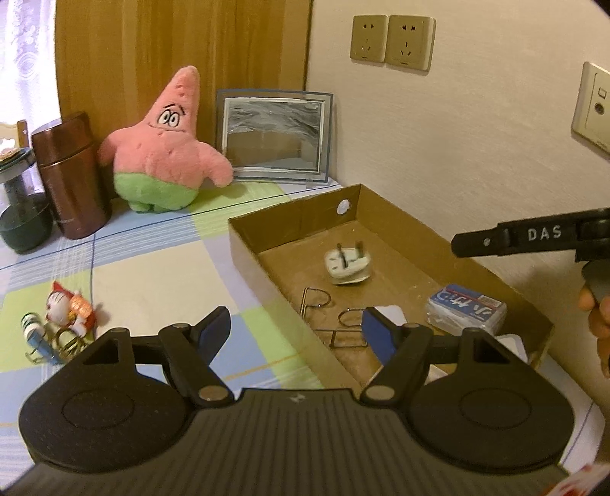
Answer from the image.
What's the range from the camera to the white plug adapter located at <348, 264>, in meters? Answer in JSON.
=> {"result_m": 0.331}
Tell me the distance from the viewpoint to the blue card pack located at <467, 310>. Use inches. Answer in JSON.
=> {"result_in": 9.6}
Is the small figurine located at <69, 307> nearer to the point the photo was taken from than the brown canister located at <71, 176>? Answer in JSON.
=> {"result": true}
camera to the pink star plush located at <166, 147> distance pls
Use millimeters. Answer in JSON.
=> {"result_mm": 375}
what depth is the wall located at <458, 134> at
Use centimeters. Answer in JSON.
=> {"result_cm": 31.3}
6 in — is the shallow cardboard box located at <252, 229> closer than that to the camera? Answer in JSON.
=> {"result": false}
